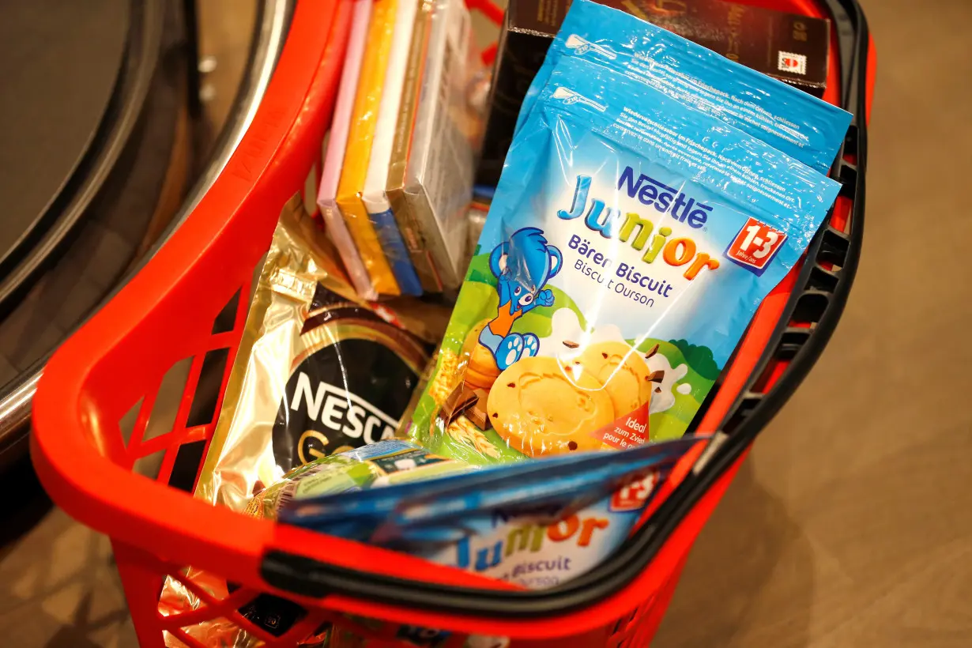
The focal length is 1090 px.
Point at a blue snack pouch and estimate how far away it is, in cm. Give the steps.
Position in the image: (612, 273)
Endpoints: (463, 457), (731, 127)
Size in pixels = sqrt((731 - 463)**2 + (457 - 127)**2) = 425 px
Physical size ~ 20.0 cm
Depth = focal length * physical size / size in pixels = 1090 * 20.0 / 425 = 51.3 cm
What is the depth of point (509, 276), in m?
0.532
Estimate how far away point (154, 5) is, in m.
0.679
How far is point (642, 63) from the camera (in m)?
0.532
